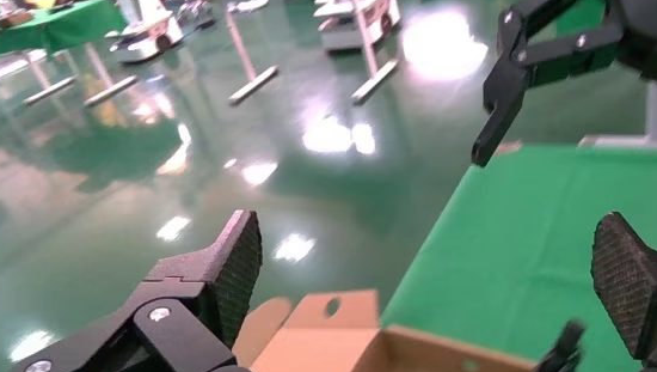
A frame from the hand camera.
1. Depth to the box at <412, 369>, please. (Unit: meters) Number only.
0.534
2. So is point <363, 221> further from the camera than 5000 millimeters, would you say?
Nope.
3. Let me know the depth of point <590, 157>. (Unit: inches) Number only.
29.3
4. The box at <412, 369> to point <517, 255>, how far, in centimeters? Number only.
20.5
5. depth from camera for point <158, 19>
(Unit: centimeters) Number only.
528.7
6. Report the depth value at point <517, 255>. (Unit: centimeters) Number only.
62.8
